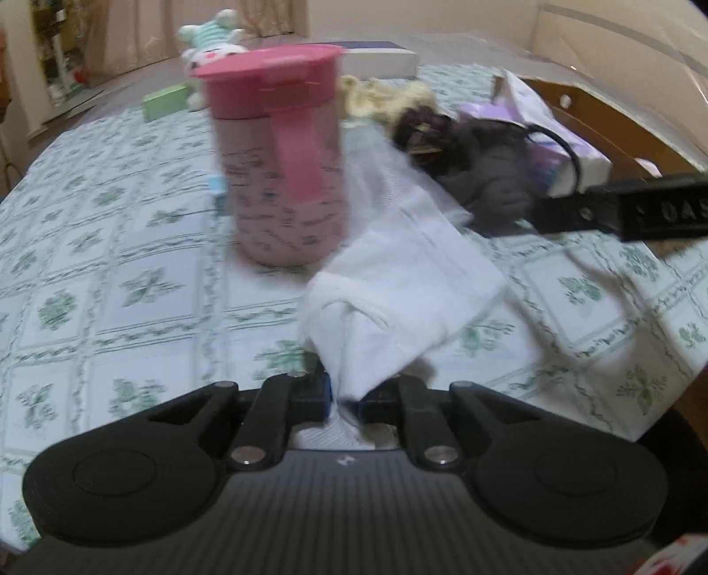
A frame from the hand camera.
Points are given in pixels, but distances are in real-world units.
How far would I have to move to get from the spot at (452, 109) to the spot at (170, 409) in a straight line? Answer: 20.0 inches
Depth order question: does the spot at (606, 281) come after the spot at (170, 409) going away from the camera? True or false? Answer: True
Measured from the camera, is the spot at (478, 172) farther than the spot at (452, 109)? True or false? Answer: False
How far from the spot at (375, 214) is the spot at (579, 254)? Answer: 6.7 inches
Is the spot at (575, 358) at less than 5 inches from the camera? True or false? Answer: False
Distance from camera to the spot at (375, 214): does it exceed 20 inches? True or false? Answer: False
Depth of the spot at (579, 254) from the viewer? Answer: 8.6 inches
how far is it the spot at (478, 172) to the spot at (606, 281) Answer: 5.3 inches
